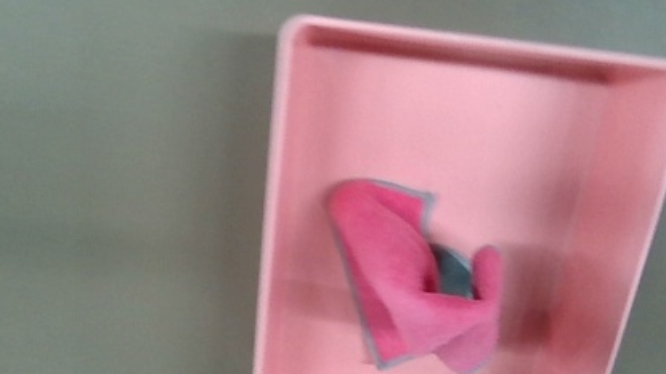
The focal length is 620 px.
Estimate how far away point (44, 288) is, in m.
0.513
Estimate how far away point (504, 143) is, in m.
0.469
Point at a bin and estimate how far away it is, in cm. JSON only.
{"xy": [308, 241], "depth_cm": 49.8}
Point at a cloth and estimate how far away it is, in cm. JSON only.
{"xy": [416, 294], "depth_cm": 48.3}
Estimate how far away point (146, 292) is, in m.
0.514
